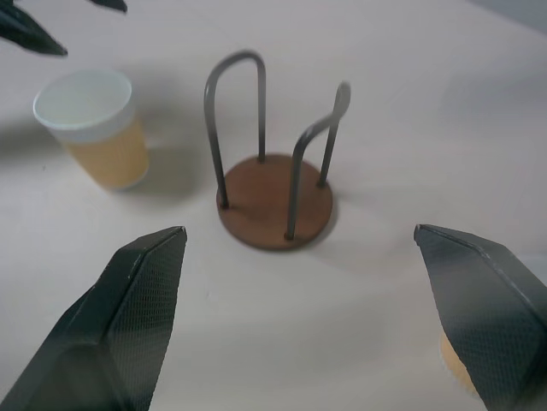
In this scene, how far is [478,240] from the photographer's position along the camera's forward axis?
0.260ft

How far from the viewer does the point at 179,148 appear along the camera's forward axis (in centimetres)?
32.4

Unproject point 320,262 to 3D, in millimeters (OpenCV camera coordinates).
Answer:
(39, 44, 261)

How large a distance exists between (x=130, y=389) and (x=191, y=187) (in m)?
0.244

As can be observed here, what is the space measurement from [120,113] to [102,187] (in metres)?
0.080

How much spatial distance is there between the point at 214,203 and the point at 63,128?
12.4 cm

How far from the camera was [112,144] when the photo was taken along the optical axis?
26.2cm

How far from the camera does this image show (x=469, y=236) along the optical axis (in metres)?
0.082

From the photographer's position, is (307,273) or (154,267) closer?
(154,267)

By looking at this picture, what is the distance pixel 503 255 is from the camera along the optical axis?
0.238 feet

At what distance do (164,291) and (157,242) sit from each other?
0.47 inches

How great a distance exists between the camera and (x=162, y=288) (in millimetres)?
81

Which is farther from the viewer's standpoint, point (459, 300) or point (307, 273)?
point (307, 273)

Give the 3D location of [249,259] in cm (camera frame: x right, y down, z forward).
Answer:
(-1.5, 4.1, 26.3)

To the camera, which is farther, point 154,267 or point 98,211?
point 98,211

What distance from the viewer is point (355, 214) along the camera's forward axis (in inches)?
11.24

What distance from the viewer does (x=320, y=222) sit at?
277 millimetres

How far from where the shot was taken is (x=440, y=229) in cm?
9.4

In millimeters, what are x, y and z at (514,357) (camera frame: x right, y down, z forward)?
(47, 29, 63)

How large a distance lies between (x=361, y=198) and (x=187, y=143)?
6.76 inches
